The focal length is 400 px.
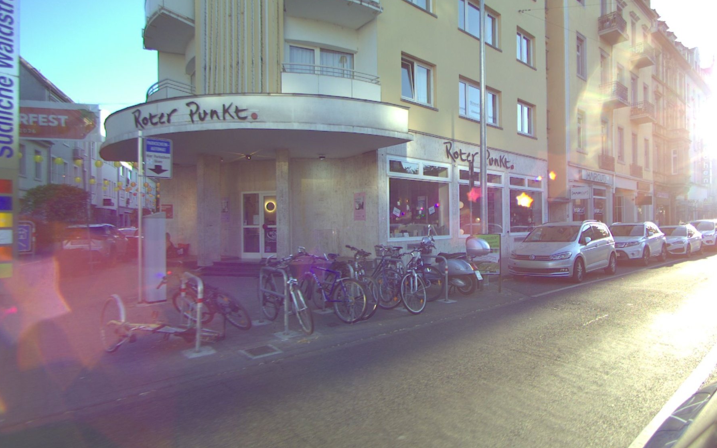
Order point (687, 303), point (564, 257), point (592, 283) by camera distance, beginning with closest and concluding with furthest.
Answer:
point (687, 303), point (592, 283), point (564, 257)

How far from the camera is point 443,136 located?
13870mm

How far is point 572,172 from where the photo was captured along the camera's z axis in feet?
68.3

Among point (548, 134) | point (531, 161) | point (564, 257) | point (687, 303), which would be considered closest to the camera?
point (687, 303)

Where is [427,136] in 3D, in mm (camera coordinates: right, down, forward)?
(2335, -2840, 13335)

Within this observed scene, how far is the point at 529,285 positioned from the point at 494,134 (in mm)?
8040

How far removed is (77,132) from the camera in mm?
16358

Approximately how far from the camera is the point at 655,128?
30.7 meters

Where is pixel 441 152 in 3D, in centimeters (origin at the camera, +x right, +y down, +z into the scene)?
(288, -241, 1381)

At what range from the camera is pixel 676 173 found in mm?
33570

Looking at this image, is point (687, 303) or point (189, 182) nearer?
point (687, 303)

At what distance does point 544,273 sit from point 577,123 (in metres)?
14.5

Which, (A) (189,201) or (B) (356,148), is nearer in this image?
(B) (356,148)

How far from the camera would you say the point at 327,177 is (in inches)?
520

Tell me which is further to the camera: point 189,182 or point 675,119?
point 675,119

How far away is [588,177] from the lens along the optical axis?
22139mm

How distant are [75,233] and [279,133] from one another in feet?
29.5

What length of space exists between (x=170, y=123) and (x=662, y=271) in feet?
48.7

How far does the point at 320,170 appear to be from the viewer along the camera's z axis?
13.1 m

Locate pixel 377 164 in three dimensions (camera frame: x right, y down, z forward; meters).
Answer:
(0.56, -1.72, 11.89)

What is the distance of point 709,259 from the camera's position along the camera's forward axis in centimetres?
1574

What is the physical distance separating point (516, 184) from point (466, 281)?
10.4 metres

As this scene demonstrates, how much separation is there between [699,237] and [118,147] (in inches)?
946
